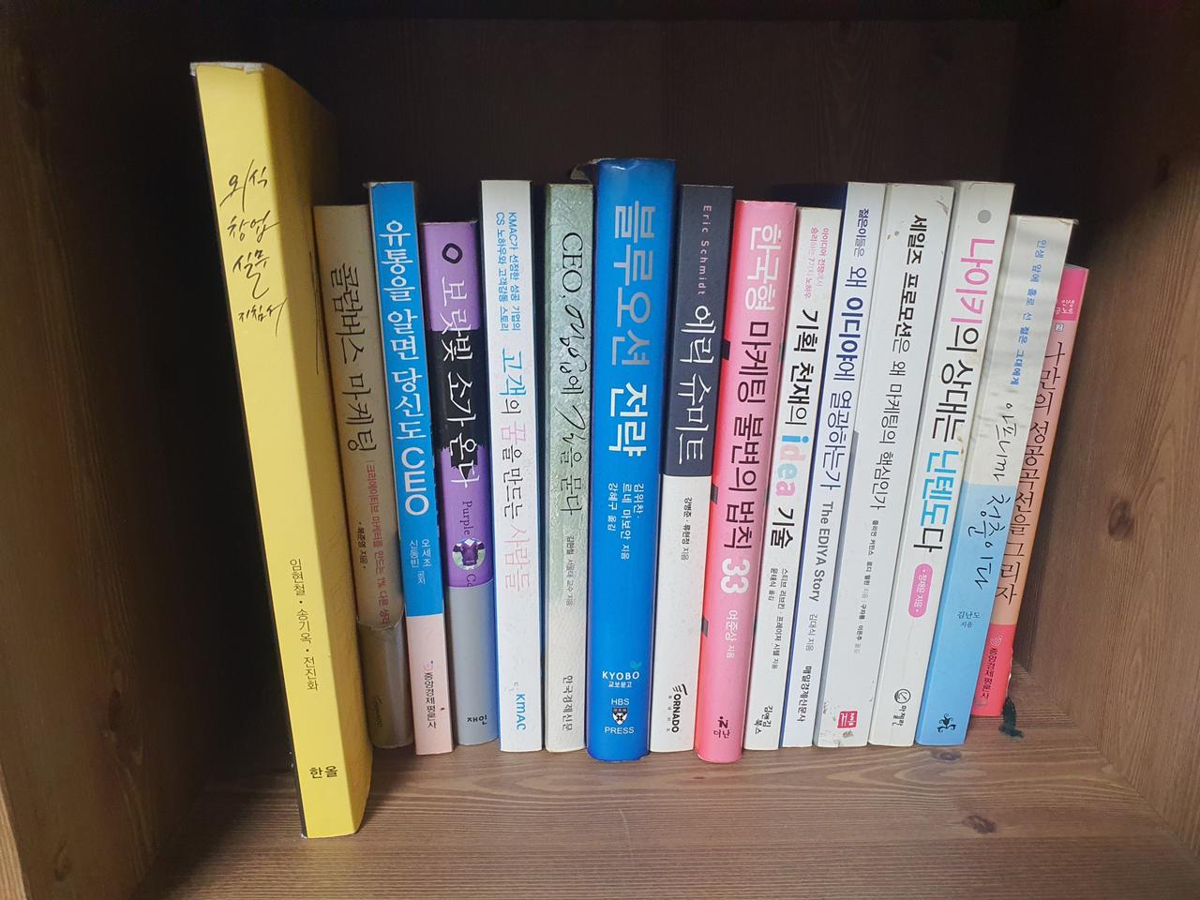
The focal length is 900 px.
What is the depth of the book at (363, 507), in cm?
41.4
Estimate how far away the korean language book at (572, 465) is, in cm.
41.4
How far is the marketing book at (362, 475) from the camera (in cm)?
41.4
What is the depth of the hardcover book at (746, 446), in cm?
40.9
